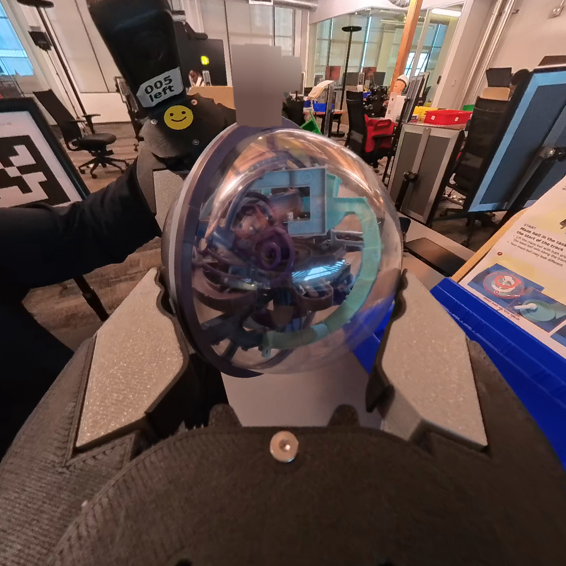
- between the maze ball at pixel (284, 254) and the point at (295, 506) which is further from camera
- That's the maze ball at pixel (284, 254).
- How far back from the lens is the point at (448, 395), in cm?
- The depth is 6.4 cm.
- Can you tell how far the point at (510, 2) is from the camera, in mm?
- 4695 mm, roughly.
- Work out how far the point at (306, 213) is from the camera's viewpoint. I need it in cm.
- About 12.1 cm.
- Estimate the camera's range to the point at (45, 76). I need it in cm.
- Close to 486.1 cm.
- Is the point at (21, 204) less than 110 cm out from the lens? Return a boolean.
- True
